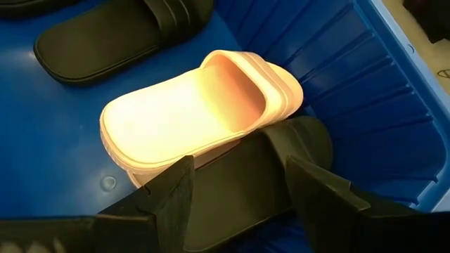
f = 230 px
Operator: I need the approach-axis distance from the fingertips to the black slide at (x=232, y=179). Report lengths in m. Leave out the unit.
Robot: 0.113
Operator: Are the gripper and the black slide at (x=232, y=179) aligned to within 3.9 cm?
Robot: no
